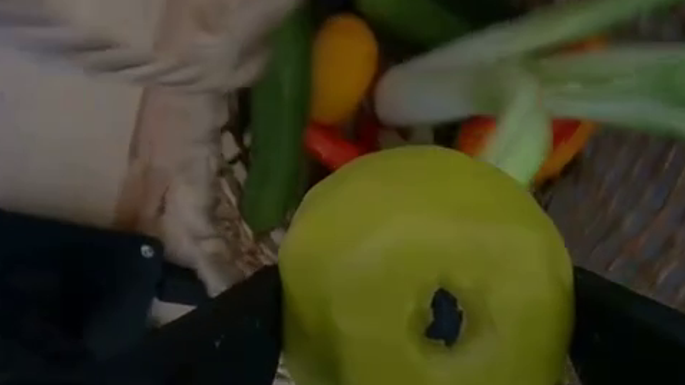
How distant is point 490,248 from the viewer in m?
0.08

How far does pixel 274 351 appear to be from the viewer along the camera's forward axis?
0.311 ft

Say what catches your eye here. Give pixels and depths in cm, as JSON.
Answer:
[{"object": "green apple", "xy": [424, 301], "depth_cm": 8.4}]

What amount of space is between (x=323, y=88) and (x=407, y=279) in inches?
9.49

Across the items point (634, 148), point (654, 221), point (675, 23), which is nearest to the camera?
point (675, 23)

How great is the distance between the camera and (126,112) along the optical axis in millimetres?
335

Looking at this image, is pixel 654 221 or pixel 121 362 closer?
pixel 121 362

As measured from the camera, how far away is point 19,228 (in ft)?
1.04

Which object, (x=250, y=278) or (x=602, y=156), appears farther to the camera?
(x=602, y=156)

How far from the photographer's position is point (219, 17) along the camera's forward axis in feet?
1.10

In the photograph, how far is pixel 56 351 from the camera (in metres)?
0.26

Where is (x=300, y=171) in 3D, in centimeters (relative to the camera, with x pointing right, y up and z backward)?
(-2.5, 1.3, -29.2)

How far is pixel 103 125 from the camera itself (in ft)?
1.09

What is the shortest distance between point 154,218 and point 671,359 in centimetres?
34.4

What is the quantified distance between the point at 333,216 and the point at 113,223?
0.30 meters

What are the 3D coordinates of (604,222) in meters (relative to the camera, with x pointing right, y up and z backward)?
(0.205, -0.023, -0.346)

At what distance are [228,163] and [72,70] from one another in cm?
12.3

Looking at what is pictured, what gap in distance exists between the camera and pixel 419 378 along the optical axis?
0.272ft
